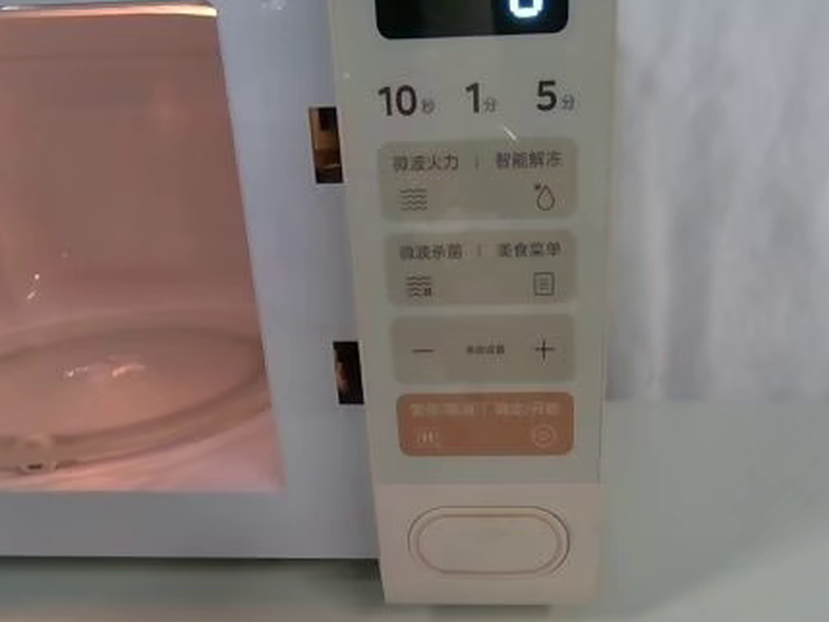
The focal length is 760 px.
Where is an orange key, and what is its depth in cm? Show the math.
Position in the image: (485, 425)
Endpoints: (400, 424), (572, 424)
Size in pixels = 572 - 400 = 172 px
Actual size ~ 5.7 cm
Depth = focal length * actual size / size in pixels = 760 * 5.7 / 172 = 25.2 cm
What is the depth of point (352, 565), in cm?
33.0
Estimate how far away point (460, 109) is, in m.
0.21
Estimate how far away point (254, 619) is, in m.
0.30
